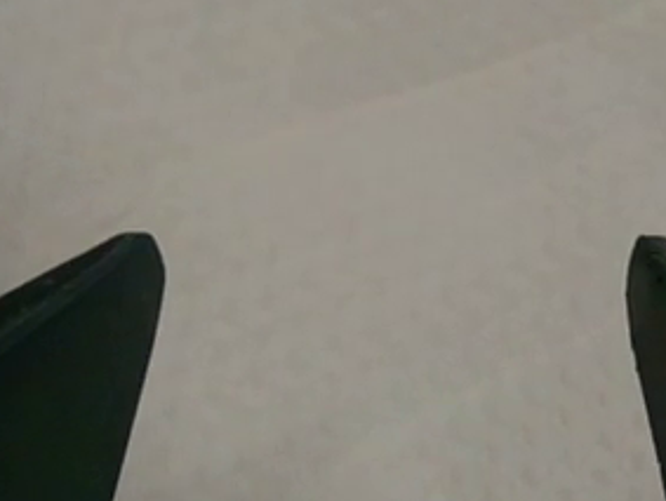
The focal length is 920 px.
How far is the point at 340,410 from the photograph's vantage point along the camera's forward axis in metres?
0.349

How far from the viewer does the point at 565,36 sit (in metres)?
0.379

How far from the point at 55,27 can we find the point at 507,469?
243mm

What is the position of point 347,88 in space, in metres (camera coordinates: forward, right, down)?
(0.374, 0.005, -0.067)

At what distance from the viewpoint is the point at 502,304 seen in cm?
36.0

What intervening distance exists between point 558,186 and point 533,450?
0.345 feet

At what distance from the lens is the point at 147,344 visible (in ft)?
0.493

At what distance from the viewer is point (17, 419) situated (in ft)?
0.348

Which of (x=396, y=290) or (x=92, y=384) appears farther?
(x=396, y=290)

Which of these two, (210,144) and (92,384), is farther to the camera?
(210,144)

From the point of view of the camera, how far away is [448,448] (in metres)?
0.347

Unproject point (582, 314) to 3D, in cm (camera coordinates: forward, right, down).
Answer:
(36.0, 9.9, 2.5)

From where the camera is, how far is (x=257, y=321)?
35.1 cm

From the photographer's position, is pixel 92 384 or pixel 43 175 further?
pixel 43 175

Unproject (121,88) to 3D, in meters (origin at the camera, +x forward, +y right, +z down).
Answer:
(0.359, -0.082, -0.064)

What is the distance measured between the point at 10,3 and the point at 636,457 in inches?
11.77

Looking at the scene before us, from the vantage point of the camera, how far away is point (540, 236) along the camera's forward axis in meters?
0.366

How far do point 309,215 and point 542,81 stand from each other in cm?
11.4

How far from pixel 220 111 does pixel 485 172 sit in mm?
110

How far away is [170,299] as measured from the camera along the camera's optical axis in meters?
0.348

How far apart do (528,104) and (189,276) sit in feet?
0.506
